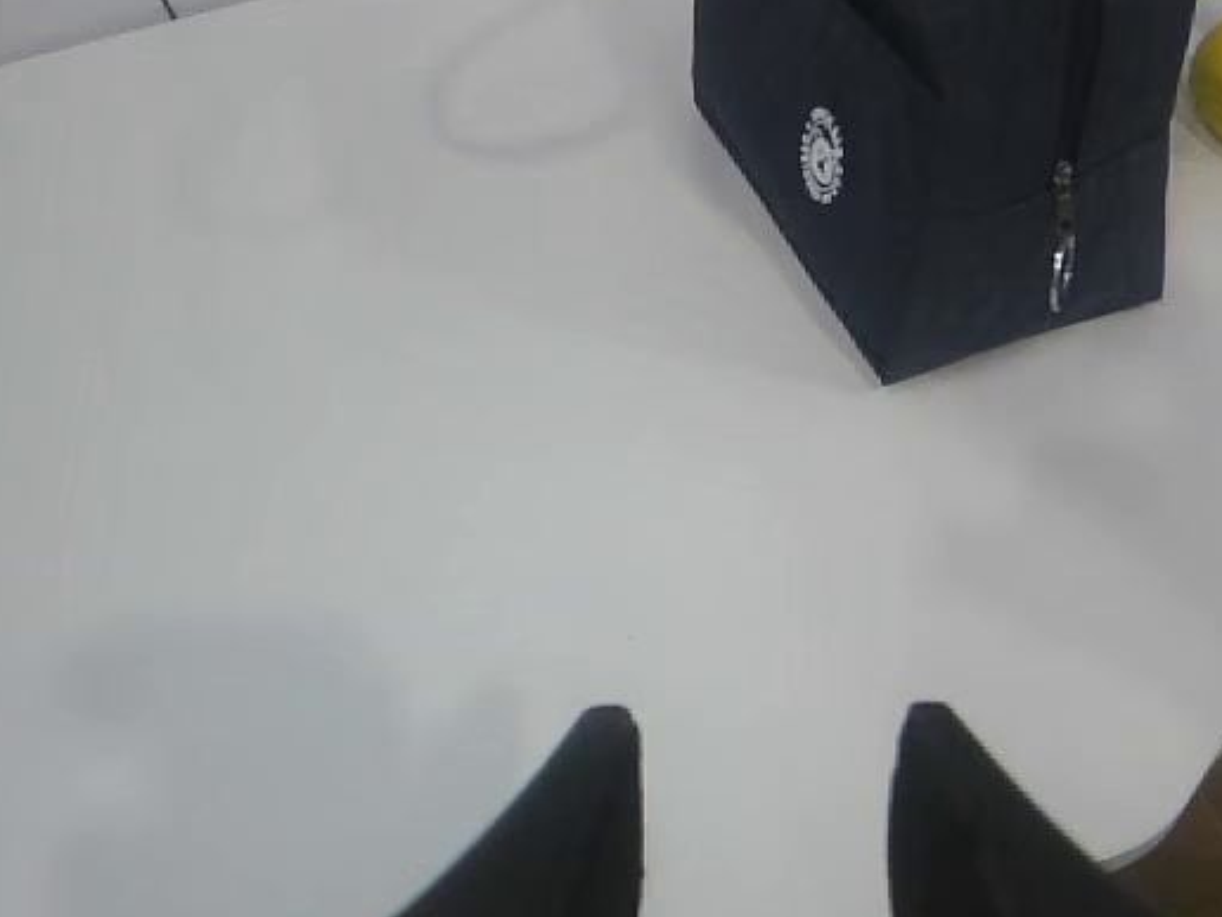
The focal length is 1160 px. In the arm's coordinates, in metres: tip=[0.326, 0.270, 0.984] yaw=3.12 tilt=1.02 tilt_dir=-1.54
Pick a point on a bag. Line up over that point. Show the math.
Bag: at (931, 164)
Spot straight below the gripper: below the picture
Offset right in the picture ≈ 0.048 m
Offset up in the picture ≈ 0.270 m
Picture right, in the arm's axes = (cos(yaw), sin(yaw)) = (cos(3.12), sin(3.12)) = (-1.000, 0.022)
Picture up, in the arm's axes = (-sin(yaw), cos(yaw)) = (-0.022, -1.000)
Move = offset right × picture right + offset up × picture up = 0.048 × (-1.000, 0.022) + 0.270 × (-0.022, -1.000) = (-0.054, -0.269) m
Target = tip + move = (0.326, 0.270) + (-0.054, -0.269) = (0.272, 0.001) m
Distance to move = √((-0.054)² + (-0.269)²) = 0.274 m
Already lined up (within 0.02 m)? 0.274 ≥ 0.02, so no
